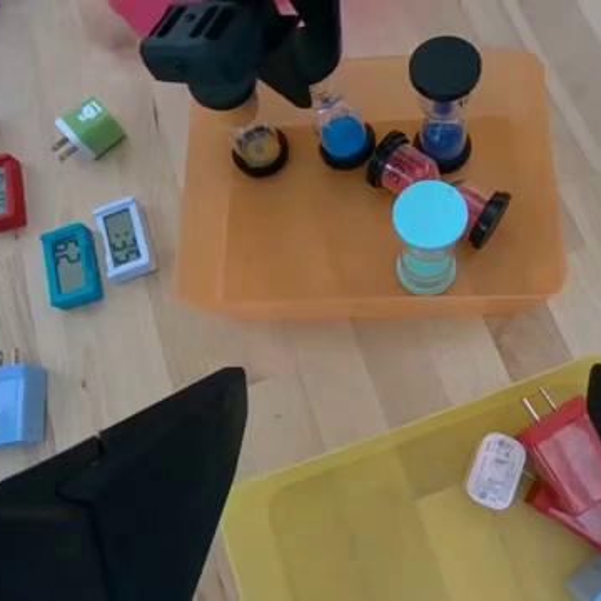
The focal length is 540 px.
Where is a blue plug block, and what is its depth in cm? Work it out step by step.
Position in the image: (2, 389)
Edge pixels: (4, 368), (4, 444)
Size in pixels = 444 − 368 = 76 px
Real size ≈ 5.4 cm
Depth = focal length × real size / size in pixels = 540 × 5.4 / 76 = 38.4 cm
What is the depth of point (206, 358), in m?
0.41
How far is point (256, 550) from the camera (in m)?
0.36
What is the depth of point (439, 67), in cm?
34.6
